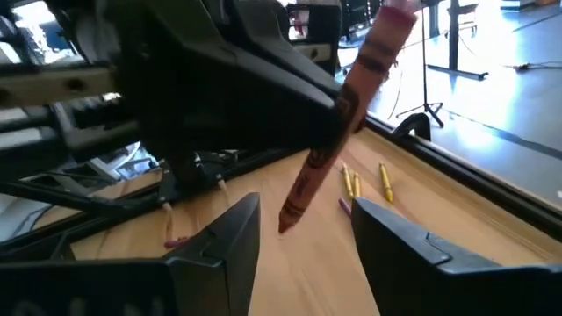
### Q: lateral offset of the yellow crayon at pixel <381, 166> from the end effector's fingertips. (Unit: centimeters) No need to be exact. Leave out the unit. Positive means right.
+14

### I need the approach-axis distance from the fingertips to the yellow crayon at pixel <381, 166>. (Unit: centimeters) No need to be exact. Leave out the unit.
33

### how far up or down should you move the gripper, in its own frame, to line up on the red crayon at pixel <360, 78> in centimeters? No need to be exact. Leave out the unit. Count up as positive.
+5

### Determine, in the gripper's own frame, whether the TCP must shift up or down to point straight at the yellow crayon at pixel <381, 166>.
down

